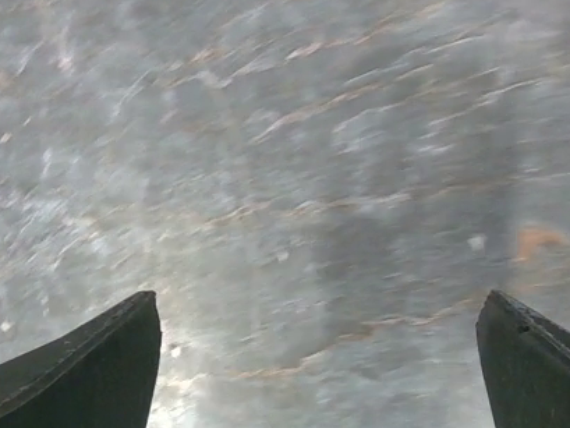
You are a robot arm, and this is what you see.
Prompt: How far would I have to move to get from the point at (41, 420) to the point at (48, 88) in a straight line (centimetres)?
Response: roughly 18.6 centimetres

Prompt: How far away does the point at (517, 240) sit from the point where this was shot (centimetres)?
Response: Looks like 21.6 centimetres.

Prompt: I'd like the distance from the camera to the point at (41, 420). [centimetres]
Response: Its depth is about 8.8 centimetres.

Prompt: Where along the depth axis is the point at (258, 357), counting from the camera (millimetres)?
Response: Close to 233 millimetres.

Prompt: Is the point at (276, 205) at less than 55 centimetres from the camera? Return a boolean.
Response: true

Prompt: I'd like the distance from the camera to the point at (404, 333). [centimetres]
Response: 22.3 centimetres from the camera.

